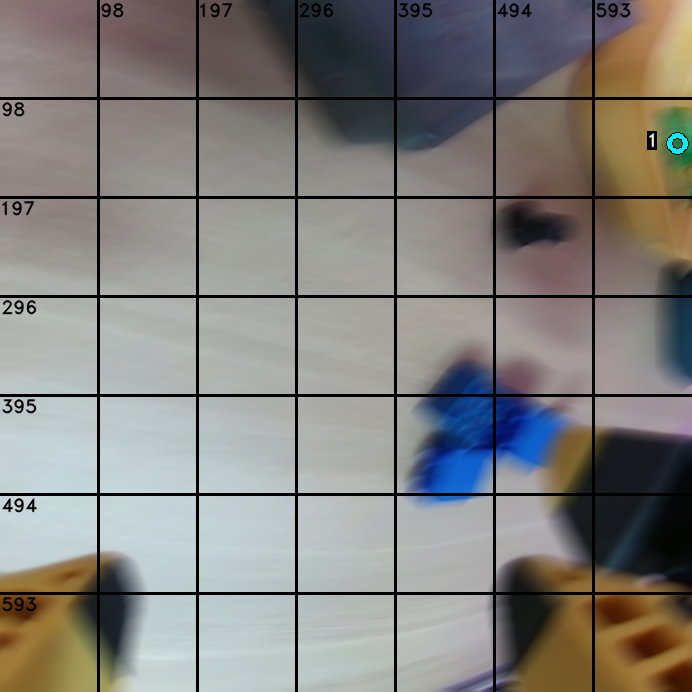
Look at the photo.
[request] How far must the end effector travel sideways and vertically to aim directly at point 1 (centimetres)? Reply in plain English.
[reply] Jog 27.8 cm to the right and 10.3 cm up.
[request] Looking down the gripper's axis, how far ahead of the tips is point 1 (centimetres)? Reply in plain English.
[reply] About 24.4 cm along the axis.
